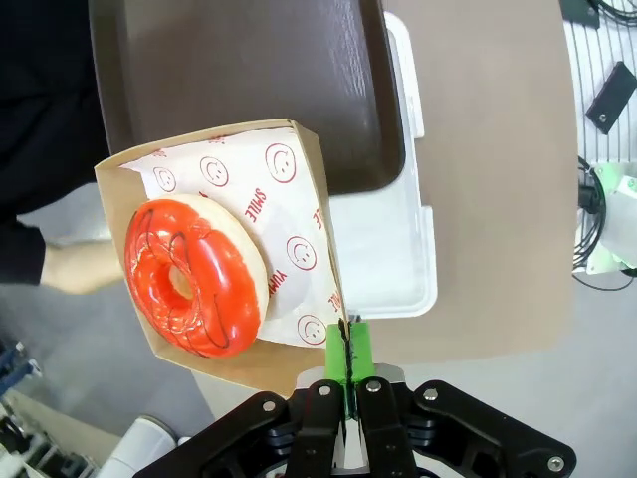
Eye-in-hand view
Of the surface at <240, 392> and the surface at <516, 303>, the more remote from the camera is the surface at <240, 392>.
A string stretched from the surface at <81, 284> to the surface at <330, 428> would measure 494 mm.
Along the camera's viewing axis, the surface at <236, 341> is 167 mm out.
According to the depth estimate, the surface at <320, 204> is 143 mm from the camera.
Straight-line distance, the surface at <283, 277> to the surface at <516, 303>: 517 mm.
